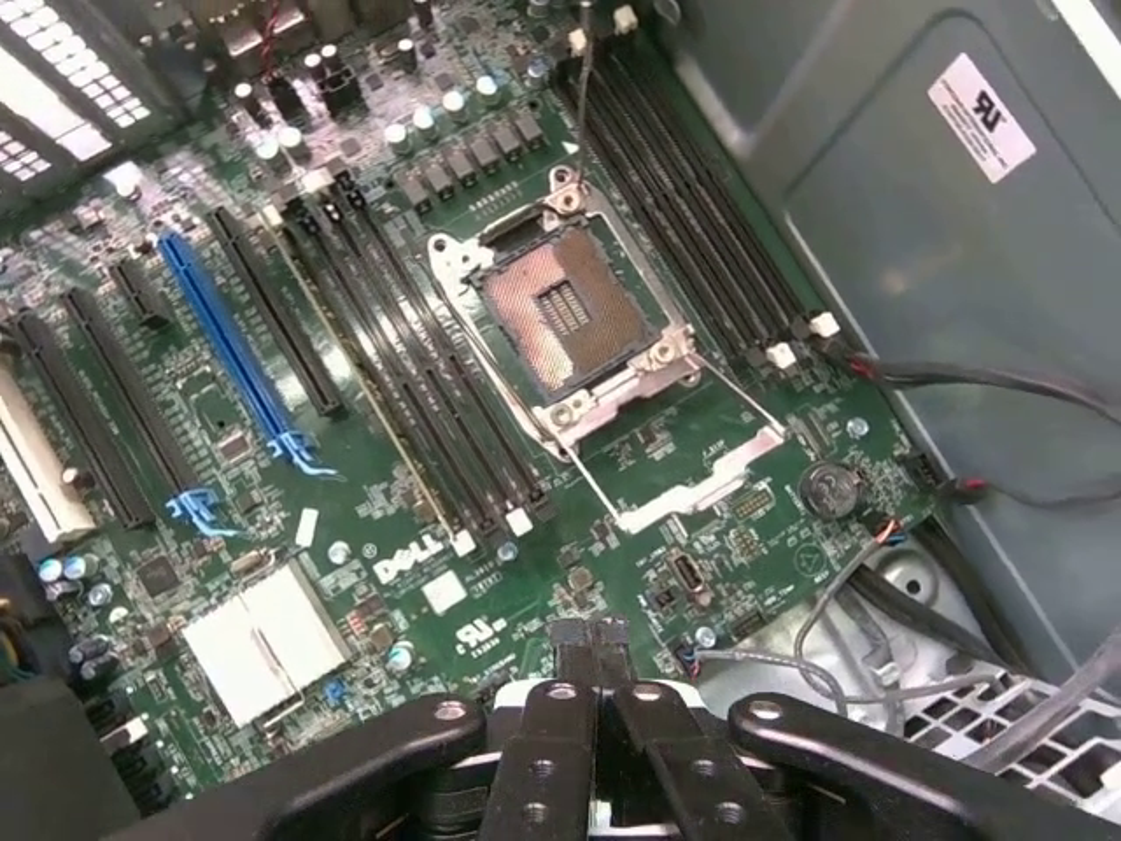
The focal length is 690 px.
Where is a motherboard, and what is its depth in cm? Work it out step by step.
Location: (394, 372)
Edges: (65, 622), (750, 197)
Size in the image = sqrt((750 - 65)^2 + (622 - 197)^2) = 806 px
Physical size ≈ 30.8 cm
Depth = focal length * physical size / size in the image = 690 * 30.8 / 806 = 26.4 cm
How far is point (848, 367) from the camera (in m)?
0.254
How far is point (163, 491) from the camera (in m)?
0.258
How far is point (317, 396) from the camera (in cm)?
25.4
